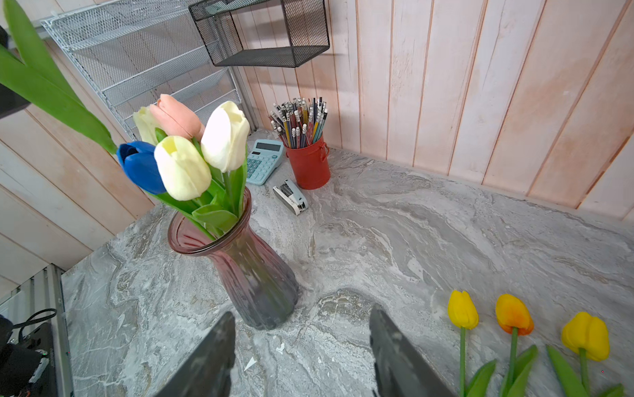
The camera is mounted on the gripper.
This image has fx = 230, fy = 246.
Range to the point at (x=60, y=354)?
around 15.7 inches
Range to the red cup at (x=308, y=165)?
around 20.8 inches
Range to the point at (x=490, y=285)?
around 13.8 inches
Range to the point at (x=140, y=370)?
around 14.4 inches
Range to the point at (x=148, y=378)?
around 14.0 inches
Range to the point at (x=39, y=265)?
around 23.0 inches
